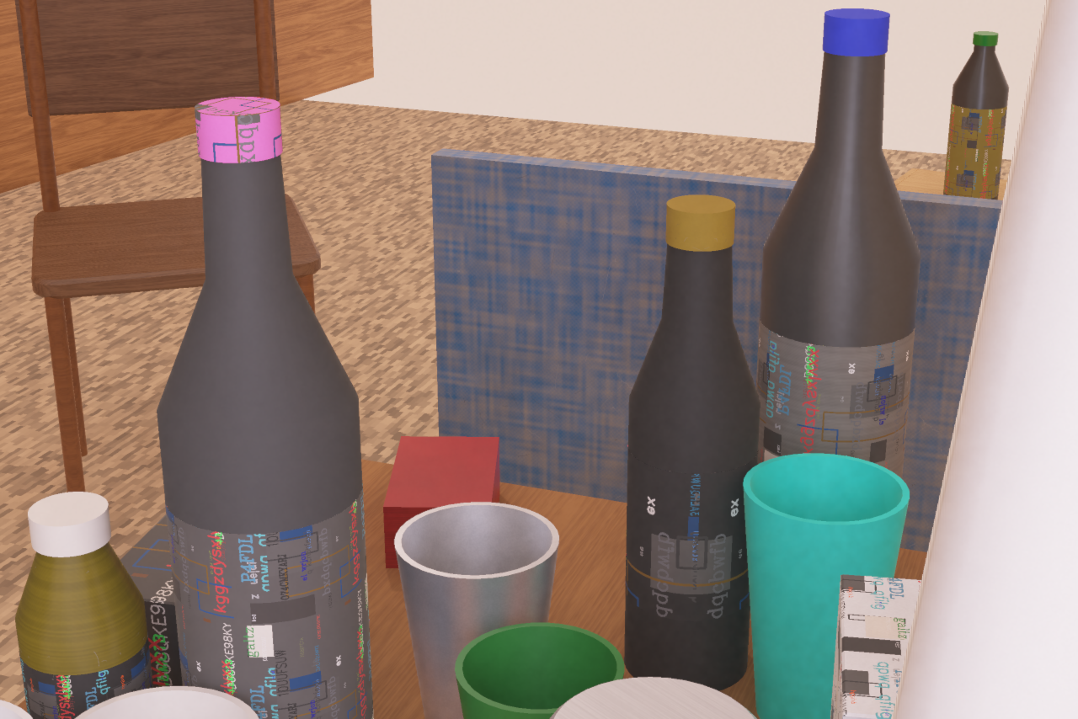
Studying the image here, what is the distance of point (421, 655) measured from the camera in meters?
0.73

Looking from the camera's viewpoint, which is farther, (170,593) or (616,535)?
(616,535)

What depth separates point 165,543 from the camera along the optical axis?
763mm

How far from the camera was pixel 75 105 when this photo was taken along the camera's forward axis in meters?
2.77

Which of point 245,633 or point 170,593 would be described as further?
point 170,593

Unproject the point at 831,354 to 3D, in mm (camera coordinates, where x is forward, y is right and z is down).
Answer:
(784, 139, -3)

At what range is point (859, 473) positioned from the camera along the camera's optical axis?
74.7cm

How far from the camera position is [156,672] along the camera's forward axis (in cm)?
72.7

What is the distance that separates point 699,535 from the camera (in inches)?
29.31

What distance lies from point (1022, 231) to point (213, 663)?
0.40 meters

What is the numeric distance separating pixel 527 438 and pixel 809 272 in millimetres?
464

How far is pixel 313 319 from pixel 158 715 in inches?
6.45

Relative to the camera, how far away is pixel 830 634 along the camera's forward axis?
0.71 metres

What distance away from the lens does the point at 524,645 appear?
687 millimetres

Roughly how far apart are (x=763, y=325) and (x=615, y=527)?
181 millimetres

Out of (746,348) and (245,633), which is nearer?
(245,633)

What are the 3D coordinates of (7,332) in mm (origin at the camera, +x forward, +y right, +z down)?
(3583, -1157, -58)
